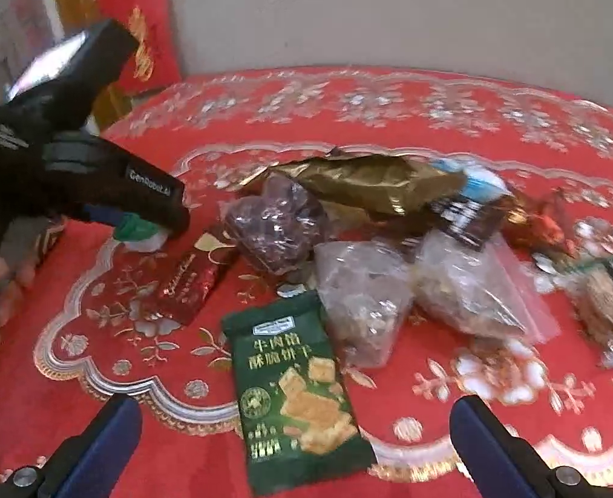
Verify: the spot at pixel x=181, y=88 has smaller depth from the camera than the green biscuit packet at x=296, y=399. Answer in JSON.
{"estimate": false}
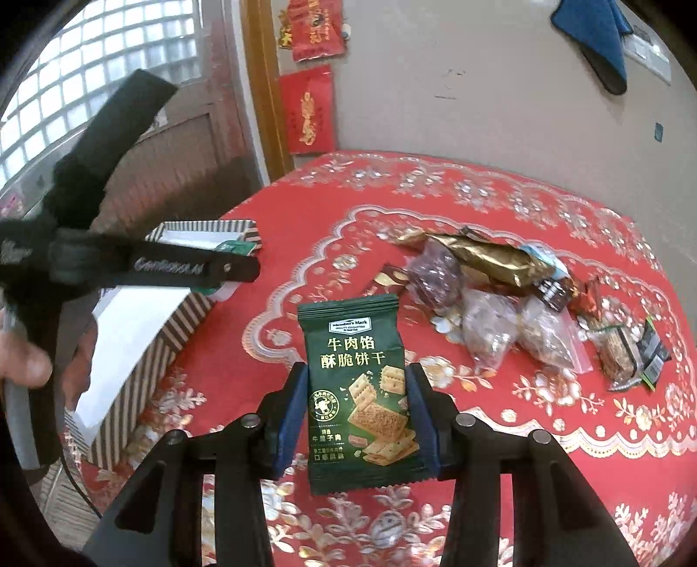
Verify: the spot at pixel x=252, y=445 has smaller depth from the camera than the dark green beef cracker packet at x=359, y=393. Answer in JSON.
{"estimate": true}
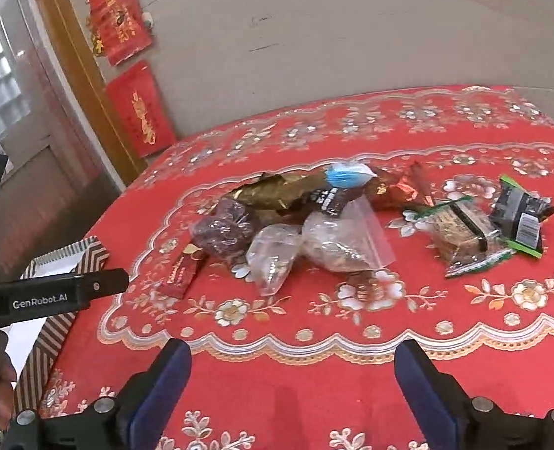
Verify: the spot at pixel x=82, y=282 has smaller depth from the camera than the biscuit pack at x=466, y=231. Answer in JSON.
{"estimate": true}
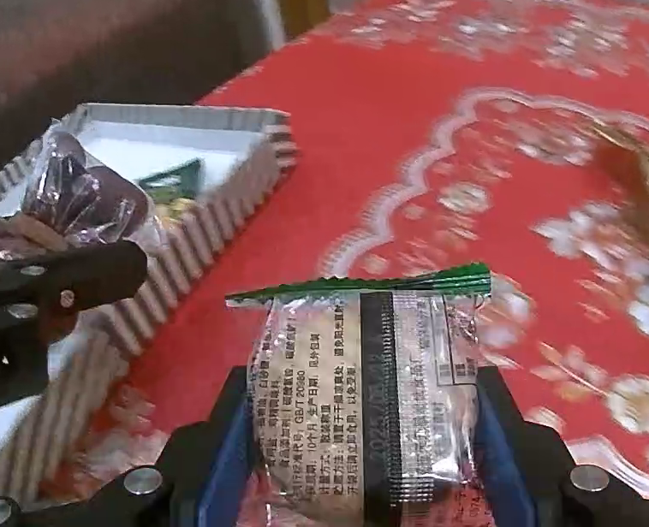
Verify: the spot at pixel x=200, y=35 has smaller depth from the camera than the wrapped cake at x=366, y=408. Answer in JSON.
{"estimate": false}
